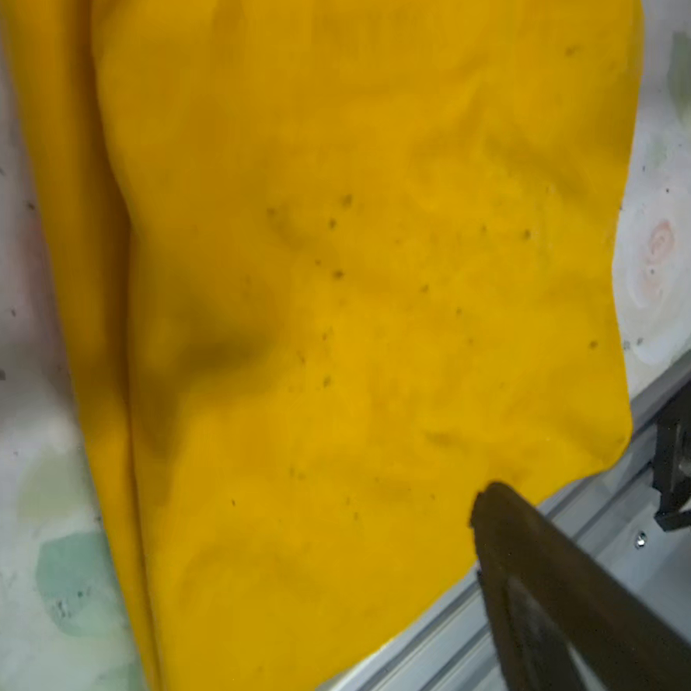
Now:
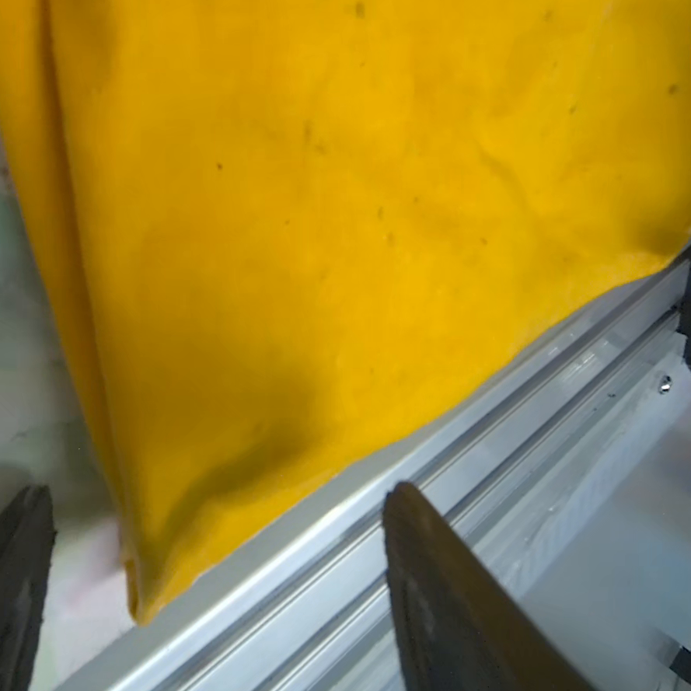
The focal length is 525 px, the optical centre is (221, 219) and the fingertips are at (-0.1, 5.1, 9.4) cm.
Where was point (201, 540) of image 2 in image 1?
out of view
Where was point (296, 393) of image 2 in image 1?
[288, 639]
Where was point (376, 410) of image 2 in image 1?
[349, 639]
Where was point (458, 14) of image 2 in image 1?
[401, 353]
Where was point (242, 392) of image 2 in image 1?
[249, 644]
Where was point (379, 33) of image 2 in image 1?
[342, 384]
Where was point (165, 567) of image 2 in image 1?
out of view
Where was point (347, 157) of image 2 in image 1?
[320, 472]
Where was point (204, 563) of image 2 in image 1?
out of view
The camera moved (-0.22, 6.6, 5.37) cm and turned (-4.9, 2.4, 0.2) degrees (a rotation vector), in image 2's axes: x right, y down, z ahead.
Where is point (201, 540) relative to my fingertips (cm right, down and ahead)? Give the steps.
In image 1: out of view, so can't triangulate
Estimated depth: about 9.9 cm
Right of the camera: about -0.4 cm
Down from the camera: about 5.7 cm
Offset = (right, down, depth) - fingertips = (-0.4, 5.7, 9.9) - (-0.1, 5.1, 9.4) = (-0.3, 0.6, 0.5) cm
Is that point where the fingertips would close? yes
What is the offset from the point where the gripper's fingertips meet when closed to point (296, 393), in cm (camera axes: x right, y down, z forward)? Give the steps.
In image 1: (288, 639)
Lens distortion: small, but non-square pixels can throw off triangulation
Estimated depth: about 10.5 cm
Right of the camera: about 1.5 cm
Down from the camera: about 3.3 cm
Offset = (right, down, depth) - fingertips = (1.5, 3.3, 10.5) - (-0.1, 5.1, 9.4) = (1.6, -1.8, 1.1) cm
Is that point where the fingertips would close? no
